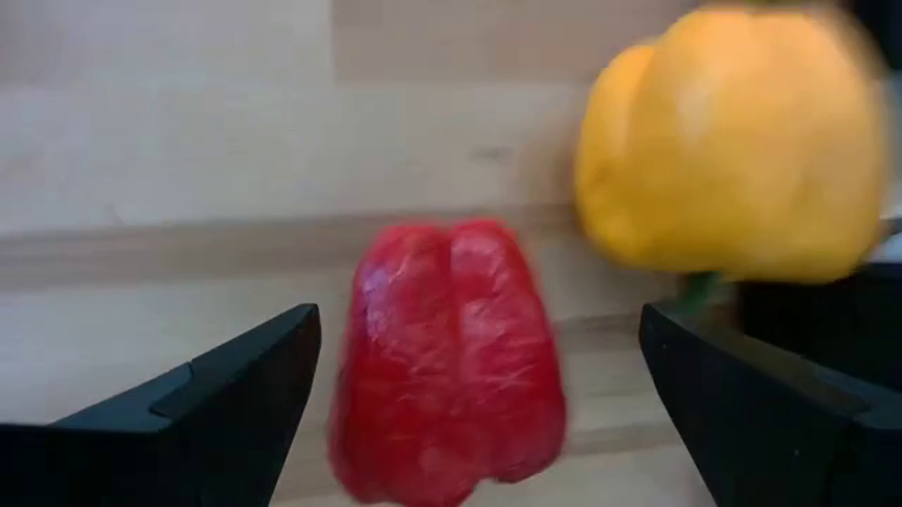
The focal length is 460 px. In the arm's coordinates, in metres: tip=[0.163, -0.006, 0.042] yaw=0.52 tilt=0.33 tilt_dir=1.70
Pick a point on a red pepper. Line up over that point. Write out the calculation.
Red pepper: pixel (451, 358)
Spot straight below the gripper: (495, 331)
Error right in the picture ≈ -0.010 m
Error up in the picture ≈ -0.006 m
Picture right, in the arm's axes = (cos(yaw), sin(yaw)) = (cos(0.52), sin(0.52)) = (0.868, 0.497)
Picture up, in the arm's axes = (-sin(yaw), cos(yaw)) = (-0.497, 0.868)
Move = error right * picture right + error up * picture up = -0.010 * (0.868, 0.497) + (-0.006) * (-0.497, 0.868) = (-0.006, -0.010) m
Target = tip + move = (0.163, -0.006) + (-0.006, -0.010) = (0.157, -0.016) m
Length of the move = sqrt((-0.006)^2 + (-0.010)^2) = 0.012 m
Already lined up (within 0.02 m)? 0.012 < 0.02, so yes
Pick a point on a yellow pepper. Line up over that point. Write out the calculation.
Yellow pepper: pixel (734, 141)
Spot straight below the gripper: (495, 331)
Error right in the picture ≈ 0.060 m
Error up in the picture ≈ 0.046 m
Picture right, in the arm's axes = (cos(yaw), sin(yaw)) = (cos(0.52), sin(0.52)) = (0.868, 0.497)
Picture up, in the arm's axes = (-sin(yaw), cos(yaw)) = (-0.497, 0.868)
Move = error right * picture right + error up * picture up = 0.060 * (0.868, 0.497) + 0.046 * (-0.497, 0.868) = (0.029, 0.070) m
Target = tip + move = (0.163, -0.006) + (0.029, 0.070) = (0.192, 0.064) m
Length of the move = sqrt(0.029^2 + 0.070^2) = 0.076 m
Already lined up (within 0.02 m)? 0.076 >= 0.02, so no
